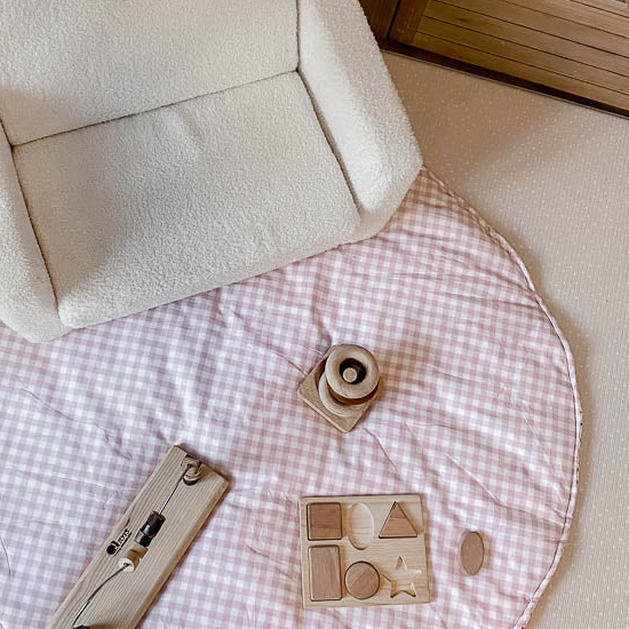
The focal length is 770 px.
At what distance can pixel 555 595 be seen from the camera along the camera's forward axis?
4.88ft

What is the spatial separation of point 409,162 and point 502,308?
414 millimetres

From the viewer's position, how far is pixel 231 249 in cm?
128

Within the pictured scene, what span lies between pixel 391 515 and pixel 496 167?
81cm

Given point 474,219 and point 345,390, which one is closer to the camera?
point 345,390

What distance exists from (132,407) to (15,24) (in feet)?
2.16

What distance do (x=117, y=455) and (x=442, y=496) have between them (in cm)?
59

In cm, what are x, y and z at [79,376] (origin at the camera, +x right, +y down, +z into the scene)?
(-43, 11, 140)

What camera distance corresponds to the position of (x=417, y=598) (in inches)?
53.5

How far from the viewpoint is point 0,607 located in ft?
4.23

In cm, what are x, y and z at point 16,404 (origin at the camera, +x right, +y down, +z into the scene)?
(-54, 16, 138)

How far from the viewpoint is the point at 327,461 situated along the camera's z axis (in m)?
1.40

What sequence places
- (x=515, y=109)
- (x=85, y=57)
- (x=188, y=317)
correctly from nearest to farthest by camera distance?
(x=85, y=57), (x=188, y=317), (x=515, y=109)

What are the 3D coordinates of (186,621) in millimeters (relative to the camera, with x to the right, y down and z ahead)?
(-217, 521, 1299)

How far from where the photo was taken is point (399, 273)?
1531 mm

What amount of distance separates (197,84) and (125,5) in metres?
0.19

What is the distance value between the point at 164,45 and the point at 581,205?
0.97 metres

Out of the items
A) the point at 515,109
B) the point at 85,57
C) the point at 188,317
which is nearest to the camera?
the point at 85,57

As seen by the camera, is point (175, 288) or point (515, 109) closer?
point (175, 288)

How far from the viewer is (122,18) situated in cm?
122

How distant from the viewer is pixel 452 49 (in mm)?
1747

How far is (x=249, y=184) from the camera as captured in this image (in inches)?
52.2

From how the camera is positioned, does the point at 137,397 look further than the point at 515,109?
No
